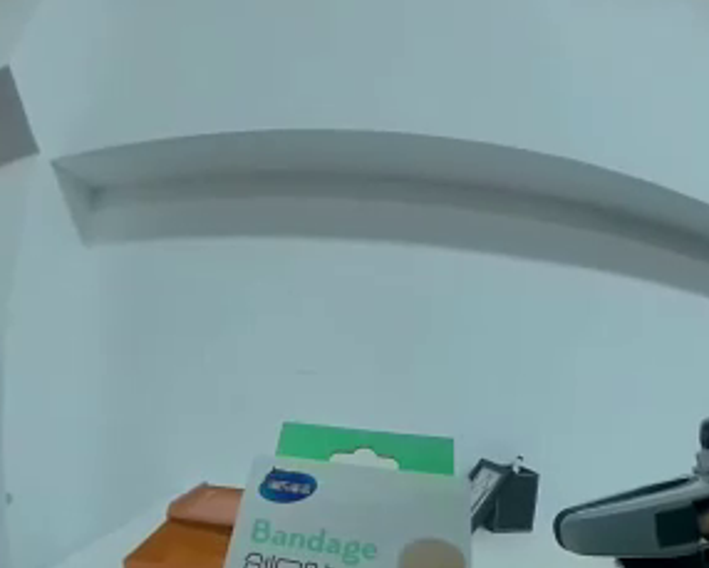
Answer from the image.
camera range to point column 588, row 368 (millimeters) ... 787
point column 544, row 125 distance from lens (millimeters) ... 772
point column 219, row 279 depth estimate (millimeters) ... 850
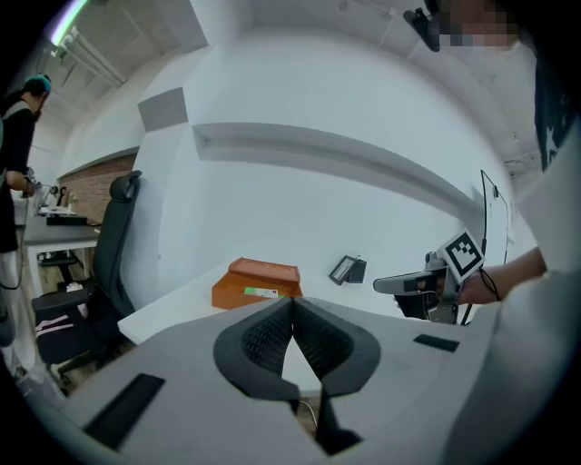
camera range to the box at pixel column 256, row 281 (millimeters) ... 463
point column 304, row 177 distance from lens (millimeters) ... 767
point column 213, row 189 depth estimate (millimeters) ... 757
